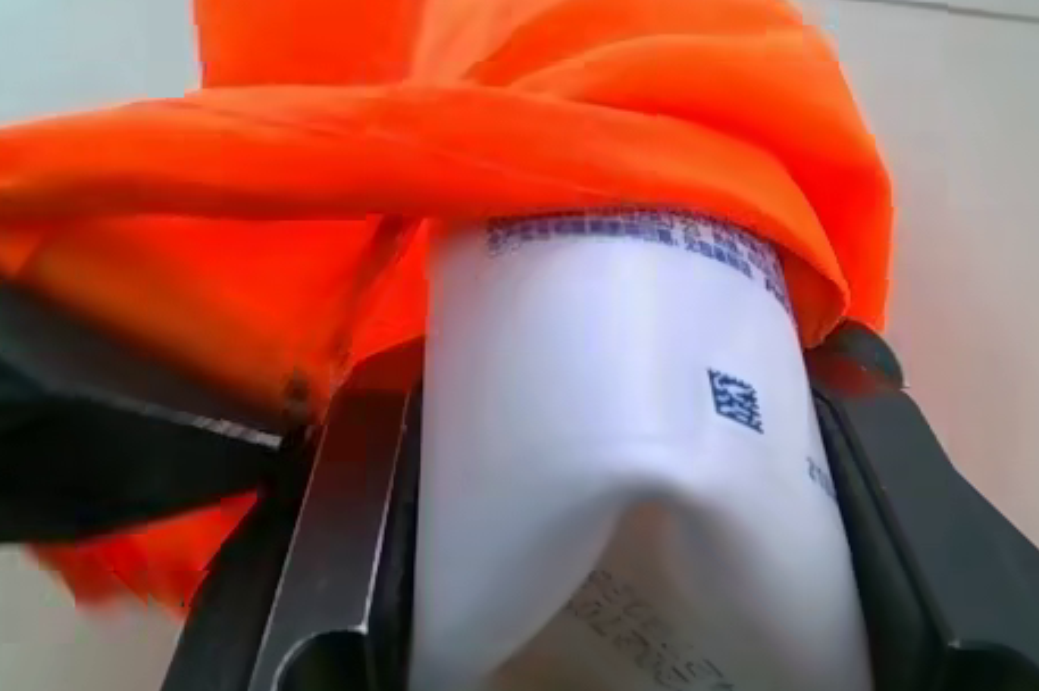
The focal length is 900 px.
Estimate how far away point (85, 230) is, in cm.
7.9
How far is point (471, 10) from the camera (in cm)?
9.7
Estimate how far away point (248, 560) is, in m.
0.063
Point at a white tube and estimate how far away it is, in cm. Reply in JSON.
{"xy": [626, 498], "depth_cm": 5.5}
